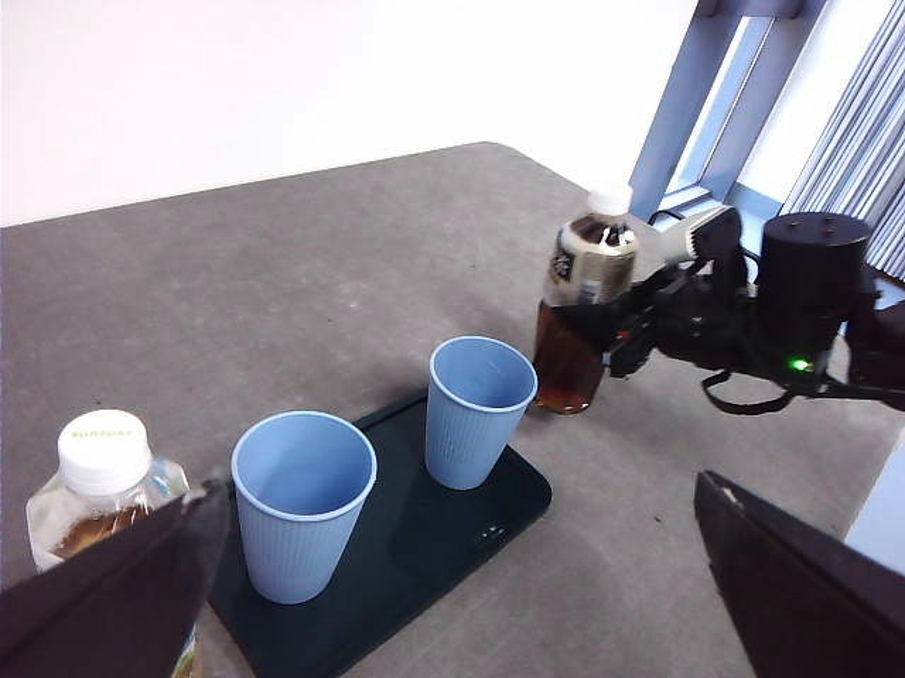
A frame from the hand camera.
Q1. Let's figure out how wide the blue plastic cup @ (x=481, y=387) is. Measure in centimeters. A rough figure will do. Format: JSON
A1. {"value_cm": 7}

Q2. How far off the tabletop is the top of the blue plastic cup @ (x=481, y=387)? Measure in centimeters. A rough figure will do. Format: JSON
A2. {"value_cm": 11}

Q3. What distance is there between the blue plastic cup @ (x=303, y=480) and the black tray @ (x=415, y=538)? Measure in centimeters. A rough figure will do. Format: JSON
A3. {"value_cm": 11}

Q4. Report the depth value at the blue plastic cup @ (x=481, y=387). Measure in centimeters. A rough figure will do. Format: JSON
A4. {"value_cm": 53}

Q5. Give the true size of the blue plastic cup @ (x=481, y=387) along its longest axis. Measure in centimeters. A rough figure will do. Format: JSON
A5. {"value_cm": 12}

